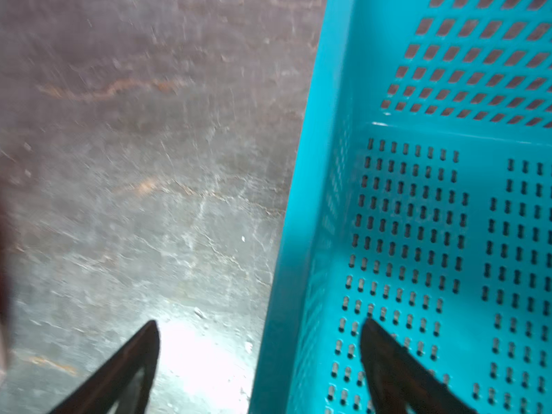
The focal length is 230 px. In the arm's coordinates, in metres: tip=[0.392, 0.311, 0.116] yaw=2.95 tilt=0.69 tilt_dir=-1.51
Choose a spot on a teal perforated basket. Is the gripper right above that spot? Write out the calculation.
Teal perforated basket: pixel (468, 215)
Spot straight below the gripper: (254, 333)
Error right in the image: about 0.144 m
Error up in the image: about 0.055 m
Image right, in the arm's axes = (cos(yaw), sin(yaw)) = (cos(2.95), sin(2.95)) = (-0.982, 0.190)
Image up, in the arm's axes = (-sin(yaw), cos(yaw)) = (-0.190, -0.982)
Move = error right * image right + error up * image up = 0.144 * (-0.982, 0.190) + 0.055 * (-0.190, -0.982) = (-0.152, -0.027) m
New position = tip + move = (0.392, 0.311) + (-0.152, -0.027) = (0.240, 0.284) m
Distance to move = sqrt((-0.152)^2 + (-0.027)^2) = 0.154 m
Lined up (within 0.02 m)? 0.154 >= 0.02, so no
